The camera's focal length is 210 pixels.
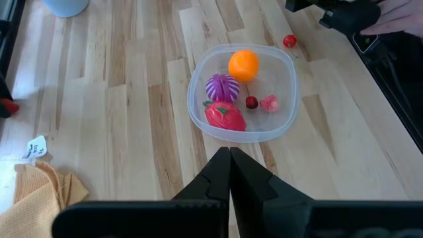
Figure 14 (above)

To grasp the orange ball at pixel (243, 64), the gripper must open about 52 millimeters.
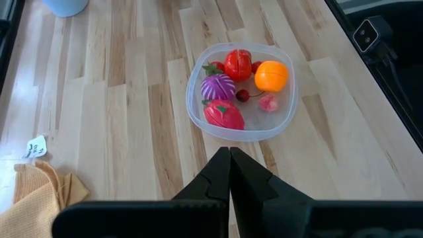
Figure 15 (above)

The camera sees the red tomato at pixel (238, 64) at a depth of 355 millimeters.
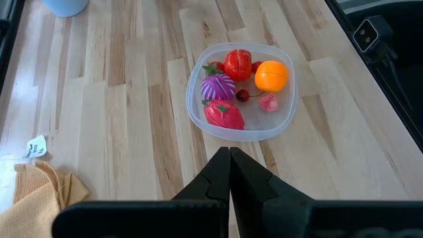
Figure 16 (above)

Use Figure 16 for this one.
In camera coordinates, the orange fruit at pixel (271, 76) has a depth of 337 millimeters.
